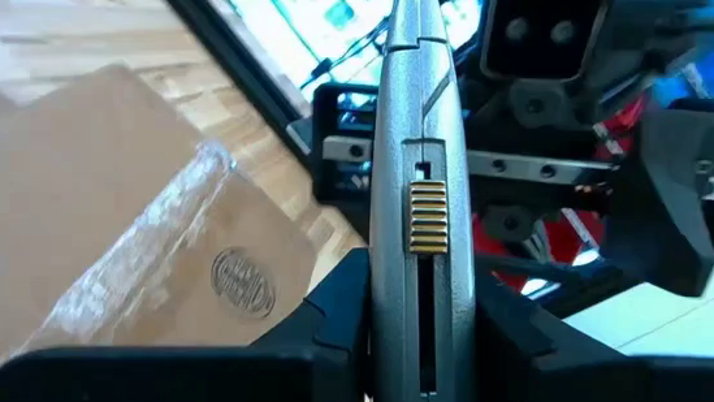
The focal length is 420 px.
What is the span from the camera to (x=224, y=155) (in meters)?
0.341

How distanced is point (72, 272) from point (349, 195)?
0.138m

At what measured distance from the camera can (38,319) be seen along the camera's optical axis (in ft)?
0.596

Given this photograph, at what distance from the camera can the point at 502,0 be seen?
0.170 m

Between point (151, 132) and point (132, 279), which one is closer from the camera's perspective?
point (132, 279)

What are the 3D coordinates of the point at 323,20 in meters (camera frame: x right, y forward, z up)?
(-0.194, 2.413, 1.037)

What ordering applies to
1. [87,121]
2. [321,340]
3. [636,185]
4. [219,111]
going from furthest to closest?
[219,111], [87,121], [636,185], [321,340]

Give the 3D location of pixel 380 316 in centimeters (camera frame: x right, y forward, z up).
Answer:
(0.4, 7.6, -2.1)

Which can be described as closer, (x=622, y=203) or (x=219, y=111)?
(x=622, y=203)

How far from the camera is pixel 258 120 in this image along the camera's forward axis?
1.944 ft

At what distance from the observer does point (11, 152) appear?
211 mm

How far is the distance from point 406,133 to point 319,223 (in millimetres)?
483

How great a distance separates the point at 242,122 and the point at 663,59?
0.475 metres

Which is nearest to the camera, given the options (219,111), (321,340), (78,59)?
(321,340)

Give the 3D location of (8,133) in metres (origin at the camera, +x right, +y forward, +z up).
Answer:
(-0.178, 0.216, 0.034)

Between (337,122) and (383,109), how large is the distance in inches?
4.27

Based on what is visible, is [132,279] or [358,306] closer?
[358,306]

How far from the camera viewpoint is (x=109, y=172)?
0.249m

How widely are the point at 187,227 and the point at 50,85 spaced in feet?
0.699

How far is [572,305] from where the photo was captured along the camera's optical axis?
574 mm

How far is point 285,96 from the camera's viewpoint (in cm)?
63.8

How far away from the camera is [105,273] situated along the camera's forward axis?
0.216 m

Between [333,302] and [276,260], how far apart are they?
254mm
